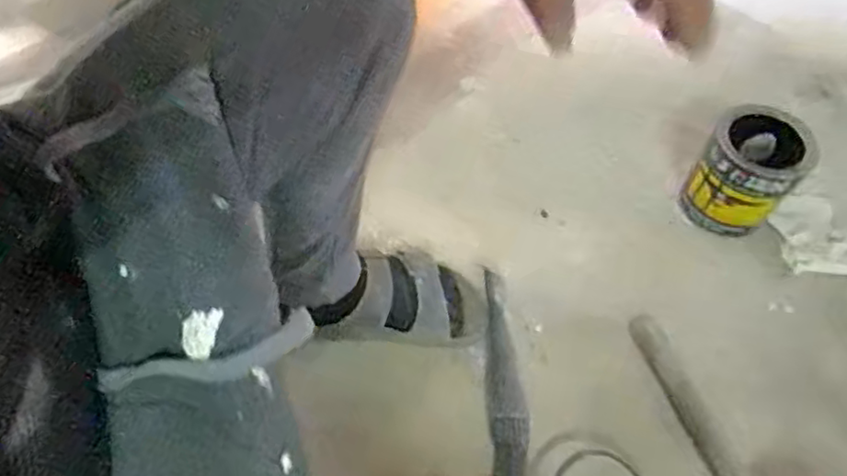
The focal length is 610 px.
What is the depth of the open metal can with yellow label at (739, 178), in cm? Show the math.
Edges: (794, 116), (694, 224)
Real size ≈ 17.3 cm
Size in the image = √((794 − 694)² + (224 − 116)²) = 147 px
Depth = focal length × real size / size in the image = 610 × 17.3 / 147 = 71.8 cm
